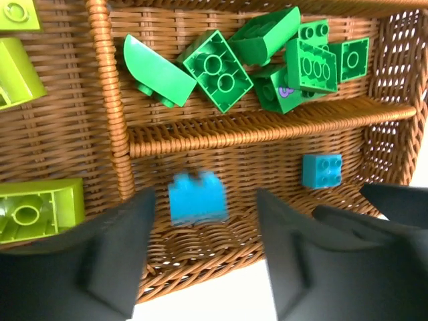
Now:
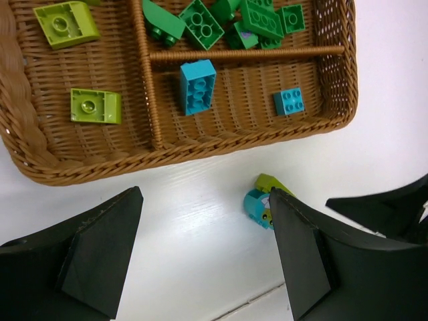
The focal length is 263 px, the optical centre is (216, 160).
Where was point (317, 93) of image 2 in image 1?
[356, 150]
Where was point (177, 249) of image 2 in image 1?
out of view
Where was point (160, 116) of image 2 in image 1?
hidden
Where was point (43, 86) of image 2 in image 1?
out of view
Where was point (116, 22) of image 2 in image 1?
[74, 62]
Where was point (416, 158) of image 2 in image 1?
out of view
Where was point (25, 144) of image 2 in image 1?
out of view
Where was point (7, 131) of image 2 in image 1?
out of view
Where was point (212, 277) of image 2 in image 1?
out of view
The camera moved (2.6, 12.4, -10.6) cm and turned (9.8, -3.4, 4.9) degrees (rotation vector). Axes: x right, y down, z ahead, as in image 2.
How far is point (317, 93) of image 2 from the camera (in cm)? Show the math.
Same point in image 1: (356, 150)
Lens distortion: small
Corrected for the turn = (356, 150) rotated by (-9.8, 3.4, -4.9) degrees = (378, 182)
Parallax in y = 182 - 93 = 89 px
Pixels from centre = 182 - 160 = 22 px
Depth = (focal length · move down - pixels from centre · move ahead) / parallax = (263 · 12.4 - 22 · (-10.6)) / 89 = (3261.2 - (-233.2)) / 89 = 3494.4 / 89 = 39.3 cm
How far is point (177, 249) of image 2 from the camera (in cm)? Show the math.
Same point in image 1: out of view, so can't triangulate
Depth by eye ≈ 34.3 cm
